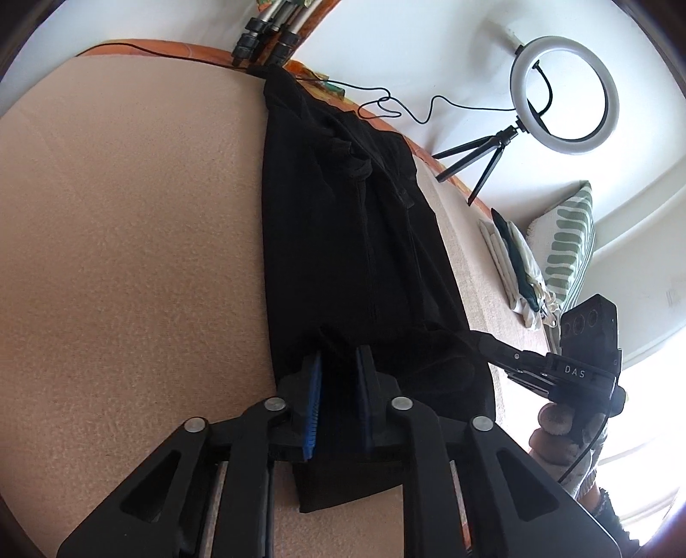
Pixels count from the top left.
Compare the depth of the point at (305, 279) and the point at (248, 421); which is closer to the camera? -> the point at (248, 421)
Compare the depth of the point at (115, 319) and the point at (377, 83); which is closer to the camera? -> the point at (115, 319)
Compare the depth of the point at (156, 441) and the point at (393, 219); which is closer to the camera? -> the point at (156, 441)
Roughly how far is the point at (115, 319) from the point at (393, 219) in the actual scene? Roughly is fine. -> 0.23m
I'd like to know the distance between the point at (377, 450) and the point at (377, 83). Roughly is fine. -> 0.51m
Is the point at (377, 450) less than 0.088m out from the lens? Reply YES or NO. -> YES
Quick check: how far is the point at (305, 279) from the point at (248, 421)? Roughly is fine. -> 0.10m
